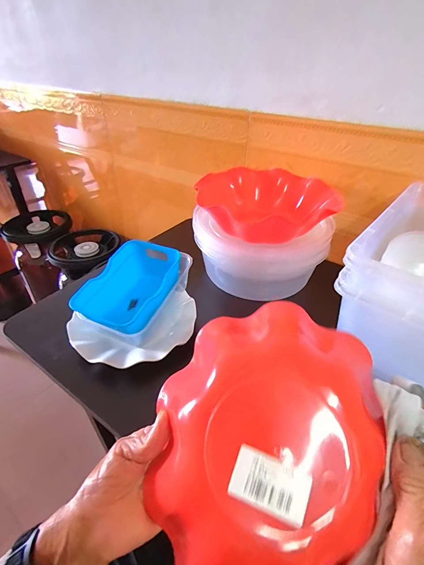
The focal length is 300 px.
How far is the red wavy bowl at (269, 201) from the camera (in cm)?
50.7
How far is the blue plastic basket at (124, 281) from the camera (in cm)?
45.8
